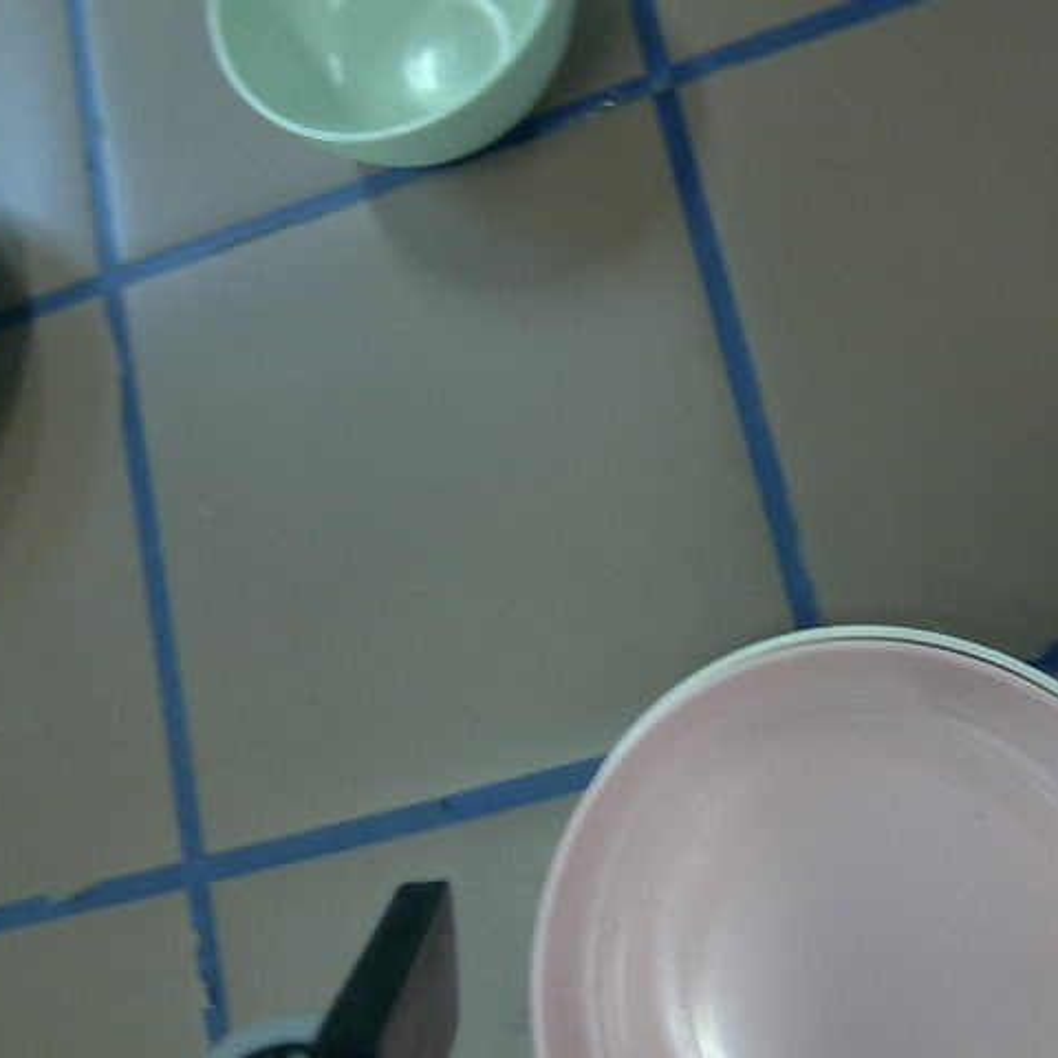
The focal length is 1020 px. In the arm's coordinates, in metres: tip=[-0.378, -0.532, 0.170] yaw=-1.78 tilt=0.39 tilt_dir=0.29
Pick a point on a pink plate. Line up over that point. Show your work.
Pink plate: pixel (829, 854)
Going straight down, the gripper lands at: (832, 832)
Offset right in the picture ~ -0.002 m
Offset up in the picture ~ -0.006 m
Picture right, in the arm's axes = (cos(yaw), sin(yaw)) = (cos(-1.78), sin(-1.78)) = (-0.208, -0.978)
Picture up, in the arm's axes = (-sin(yaw), cos(yaw)) = (0.978, -0.208)
Move = offset right * picture right + offset up * picture up = -0.002 * (-0.208, -0.978) + (-0.006) * (0.978, -0.208) = (-0.005, 0.003) m
New position = tip + move = (-0.378, -0.532) + (-0.005, 0.003) = (-0.383, -0.529) m
Distance to move = sqrt((-0.005)**2 + 0.003**2) = 0.006 m
Lined up before the move (within 0.02 m)? 0.006 < 0.02, so yes
